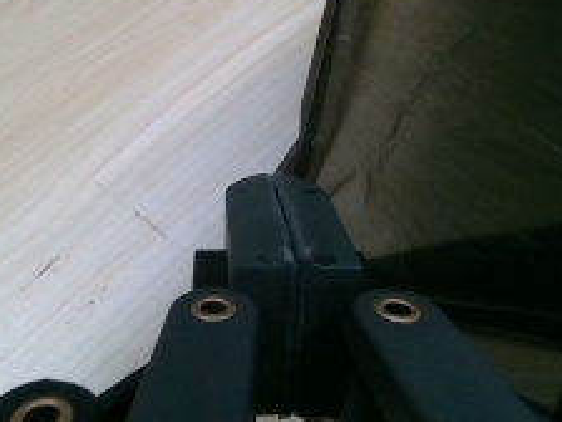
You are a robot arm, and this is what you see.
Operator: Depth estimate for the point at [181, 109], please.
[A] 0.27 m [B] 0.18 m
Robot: A
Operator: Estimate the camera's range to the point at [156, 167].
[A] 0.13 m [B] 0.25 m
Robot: B
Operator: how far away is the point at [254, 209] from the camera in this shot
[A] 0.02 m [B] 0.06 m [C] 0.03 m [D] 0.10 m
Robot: D
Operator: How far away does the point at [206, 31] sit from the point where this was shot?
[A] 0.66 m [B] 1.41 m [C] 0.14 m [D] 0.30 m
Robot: D
